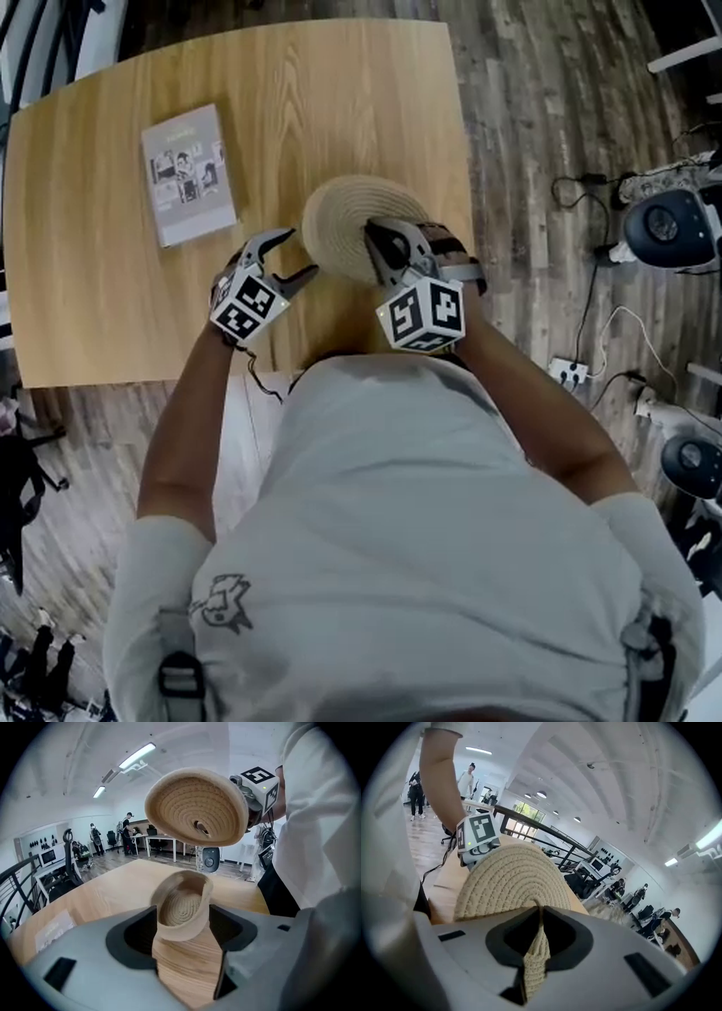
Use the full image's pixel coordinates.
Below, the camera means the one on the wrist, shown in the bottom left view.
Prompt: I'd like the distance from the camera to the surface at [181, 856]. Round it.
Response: 3.1 m

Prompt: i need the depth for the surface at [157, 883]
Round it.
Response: 0.4 m

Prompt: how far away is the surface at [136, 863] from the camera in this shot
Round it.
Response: 0.6 m

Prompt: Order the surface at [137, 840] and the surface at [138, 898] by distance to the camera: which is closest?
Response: the surface at [138, 898]

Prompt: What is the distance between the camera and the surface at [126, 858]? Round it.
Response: 2.8 m

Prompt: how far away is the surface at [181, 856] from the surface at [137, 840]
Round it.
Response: 2.4 m

